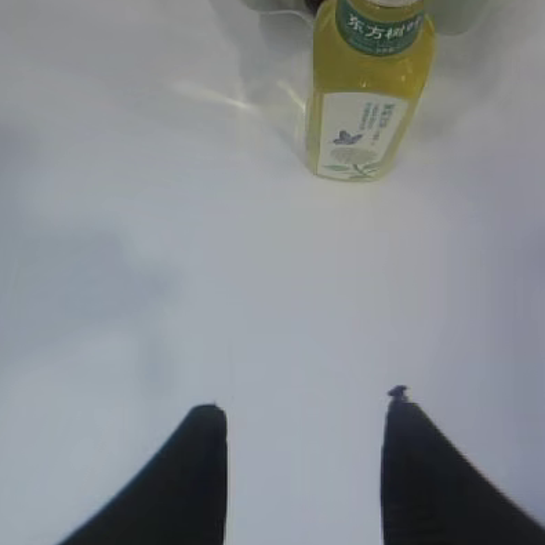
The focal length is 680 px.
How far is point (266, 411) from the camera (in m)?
0.429
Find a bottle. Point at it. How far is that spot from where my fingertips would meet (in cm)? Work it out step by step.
Where the fingertips would meet: at (304, 453), depth ≈ 12.0 cm
Bottle: at (375, 33), depth ≈ 30.8 cm
Forward = object depth − fingertip depth = 30.8 − 12.0 = 18.8 cm
Right of the fingertips ≈ 3.6 cm
Down from the fingertips ≈ -14.0 cm
Straight-line distance = √(forward² + right² + down²) = √(18.8² + 3.6² + (-14.0)²) = 23.7 cm
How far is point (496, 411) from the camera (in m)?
0.432
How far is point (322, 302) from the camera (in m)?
0.445
